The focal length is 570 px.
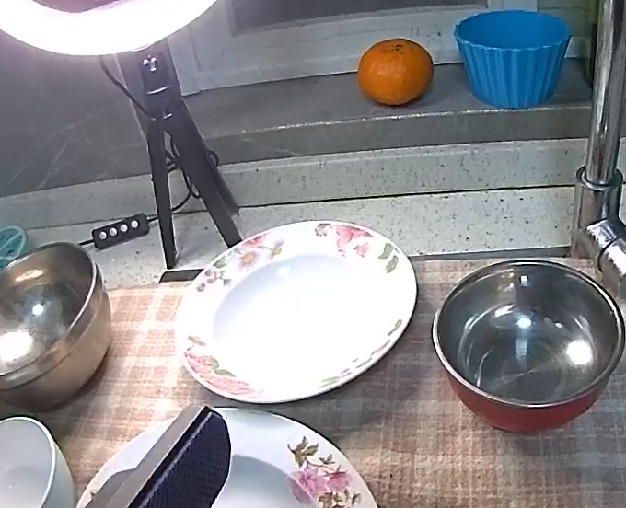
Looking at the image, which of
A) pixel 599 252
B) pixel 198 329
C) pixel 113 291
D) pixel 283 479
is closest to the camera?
pixel 283 479

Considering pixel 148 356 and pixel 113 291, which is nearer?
pixel 148 356

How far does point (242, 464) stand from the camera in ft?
1.091

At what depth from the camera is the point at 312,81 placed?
635mm

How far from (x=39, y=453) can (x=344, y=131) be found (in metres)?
0.399

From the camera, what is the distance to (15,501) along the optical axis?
0.342 m

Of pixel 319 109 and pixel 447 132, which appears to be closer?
pixel 447 132

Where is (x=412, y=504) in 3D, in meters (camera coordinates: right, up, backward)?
(0.051, -0.144, -0.302)

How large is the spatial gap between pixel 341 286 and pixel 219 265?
0.102 meters

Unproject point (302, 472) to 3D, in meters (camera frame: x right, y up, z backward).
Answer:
(-0.011, -0.125, -0.313)

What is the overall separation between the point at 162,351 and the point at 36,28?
0.278 metres

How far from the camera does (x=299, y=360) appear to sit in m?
0.406

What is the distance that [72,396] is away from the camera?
0.412 m

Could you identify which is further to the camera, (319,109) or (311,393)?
(319,109)

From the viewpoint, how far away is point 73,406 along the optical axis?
1.381 ft

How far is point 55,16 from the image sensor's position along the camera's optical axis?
0.396m

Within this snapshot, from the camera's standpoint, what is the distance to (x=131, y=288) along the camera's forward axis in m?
0.518

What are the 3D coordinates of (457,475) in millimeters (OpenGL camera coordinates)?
(80, -131, -310)

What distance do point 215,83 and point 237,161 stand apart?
0.137m

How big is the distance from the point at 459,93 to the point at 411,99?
0.053 metres

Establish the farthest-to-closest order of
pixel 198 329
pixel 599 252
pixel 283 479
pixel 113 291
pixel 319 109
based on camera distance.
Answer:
pixel 319 109 → pixel 113 291 → pixel 198 329 → pixel 599 252 → pixel 283 479

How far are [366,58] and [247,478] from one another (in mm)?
392

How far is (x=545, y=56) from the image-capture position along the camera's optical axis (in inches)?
17.85
